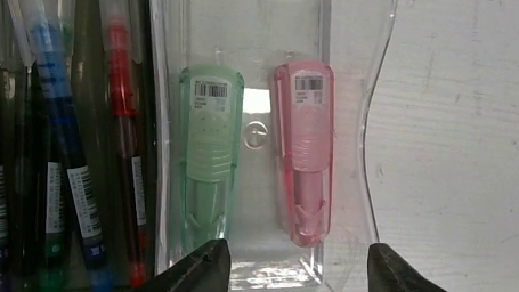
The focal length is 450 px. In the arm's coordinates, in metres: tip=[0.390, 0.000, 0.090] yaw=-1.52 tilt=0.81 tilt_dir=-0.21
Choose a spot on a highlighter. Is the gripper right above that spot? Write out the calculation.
Highlighter: pixel (211, 89)
Spot straight below the gripper: (265, 221)
Gap right in the picture ≈ -0.025 m
Gap up in the picture ≈ 0.059 m
Picture right, in the arm's axes = (cos(yaw), sin(yaw)) = (cos(-1.52), sin(-1.52)) = (0.051, -0.999)
Picture up, in the arm's axes = (-sin(yaw), cos(yaw)) = (0.999, 0.051)
Move = gap right × picture right + gap up × picture up = -0.025 × (0.051, -0.999) + 0.059 × (0.999, 0.051) = (0.058, 0.028) m
Goal = tip + move = (0.390, 0.000) + (0.058, 0.028) = (0.448, 0.028) m
Distance to move = √(0.058² + 0.028²) = 0.064 m
Lined up (within 0.02 m)? 0.064 ≥ 0.02, so no
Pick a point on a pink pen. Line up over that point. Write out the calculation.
Pink pen: pixel (302, 89)
Spot straight below the gripper: (265, 221)
Gap right in the picture ≈ 0.014 m
Gap up in the picture ≈ 0.060 m
Picture right, in the arm's axes = (cos(yaw), sin(yaw)) = (cos(-1.52), sin(-1.52)) = (0.051, -0.999)
Picture up, in the arm's axes = (-sin(yaw), cos(yaw)) = (0.999, 0.051)
Move = gap right × picture right + gap up × picture up = 0.014 × (0.051, -0.999) + 0.060 × (0.999, 0.051) = (0.061, -0.011) m
Goal = tip + move = (0.390, 0.000) + (0.061, -0.011) = (0.451, -0.011) m
Distance to move = √(0.061² + (-0.011)²) = 0.062 m
Lined up already (within 0.02 m)? 0.062 ≥ 0.02, so no
